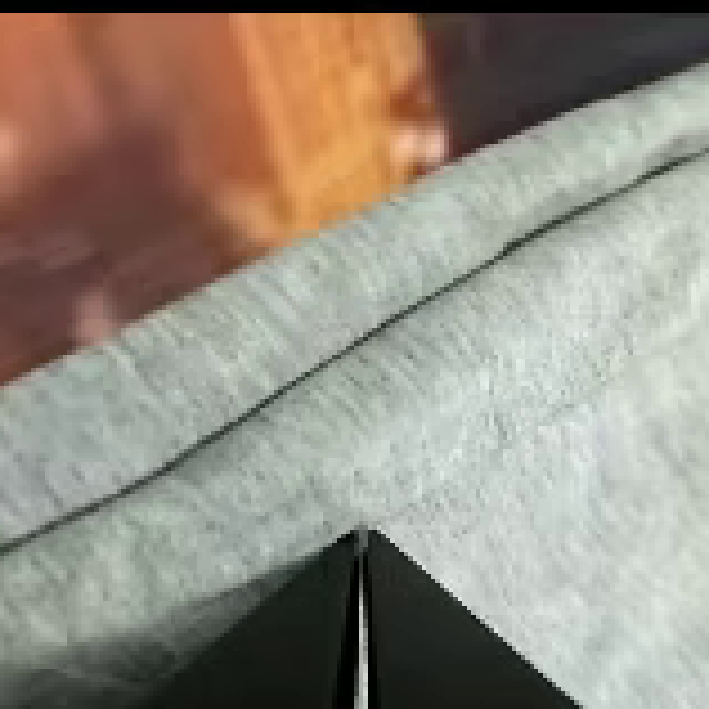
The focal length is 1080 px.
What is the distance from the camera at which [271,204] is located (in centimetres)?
15.3

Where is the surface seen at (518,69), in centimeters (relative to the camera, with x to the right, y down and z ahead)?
(2.6, -4.5, 17.2)

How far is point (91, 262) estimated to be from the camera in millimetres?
142

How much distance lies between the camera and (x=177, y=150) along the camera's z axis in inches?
5.76

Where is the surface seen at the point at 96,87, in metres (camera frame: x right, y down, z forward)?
(-0.033, -0.034, 0.140)

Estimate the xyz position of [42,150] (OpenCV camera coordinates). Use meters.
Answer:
(-0.039, -0.026, 0.138)

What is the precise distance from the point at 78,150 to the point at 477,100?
2.47 inches

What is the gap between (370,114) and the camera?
16.0 centimetres

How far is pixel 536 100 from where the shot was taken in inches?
6.84

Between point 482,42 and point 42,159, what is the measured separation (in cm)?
7.1

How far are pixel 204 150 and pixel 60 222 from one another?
0.022m

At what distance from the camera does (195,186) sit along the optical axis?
0.148 meters

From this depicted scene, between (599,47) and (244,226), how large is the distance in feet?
0.230

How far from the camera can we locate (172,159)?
5.74 inches

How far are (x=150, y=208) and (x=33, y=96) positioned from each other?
0.020 metres

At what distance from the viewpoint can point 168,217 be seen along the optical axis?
14.6 cm

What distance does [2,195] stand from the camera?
5.36 inches
